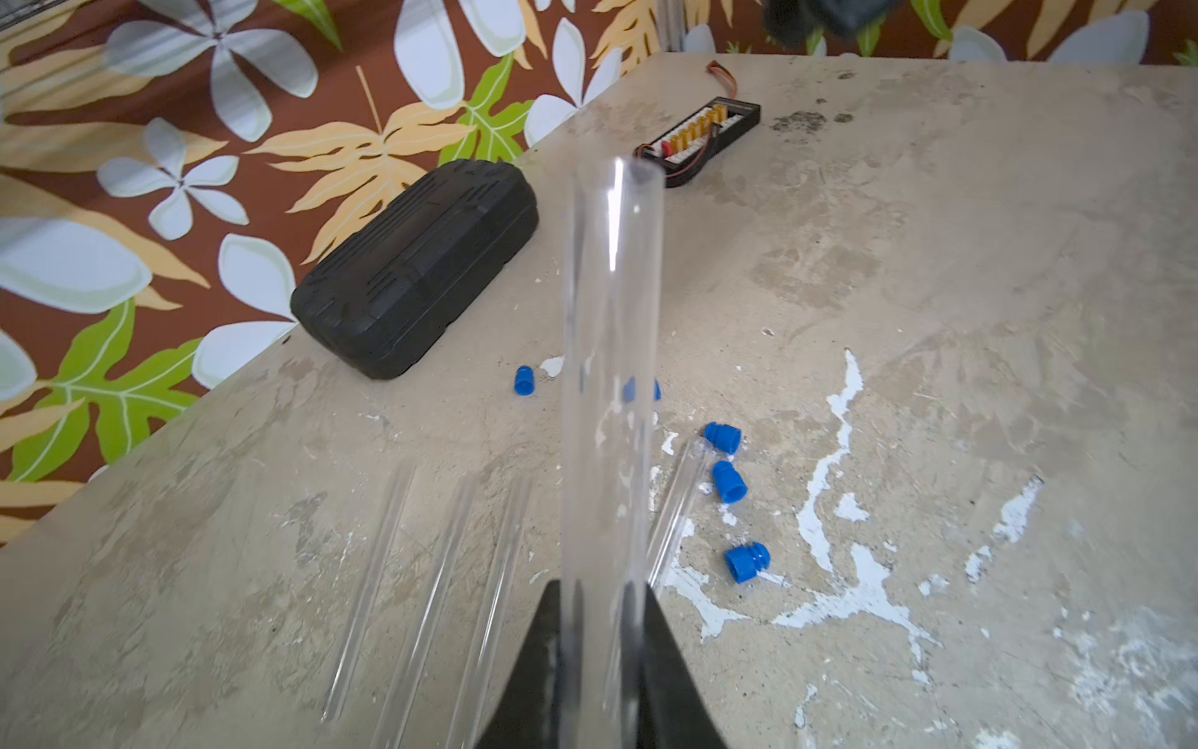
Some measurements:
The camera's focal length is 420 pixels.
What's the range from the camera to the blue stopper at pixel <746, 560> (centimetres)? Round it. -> The depth is 22 centimetres.
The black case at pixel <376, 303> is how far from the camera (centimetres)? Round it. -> Close to 35 centimetres.
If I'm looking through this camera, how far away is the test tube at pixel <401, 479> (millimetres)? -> Maybe 324 millimetres.
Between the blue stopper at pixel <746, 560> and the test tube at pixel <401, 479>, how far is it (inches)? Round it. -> About 10 inches.
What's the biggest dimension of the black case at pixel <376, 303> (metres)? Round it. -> Estimated 0.24 metres.
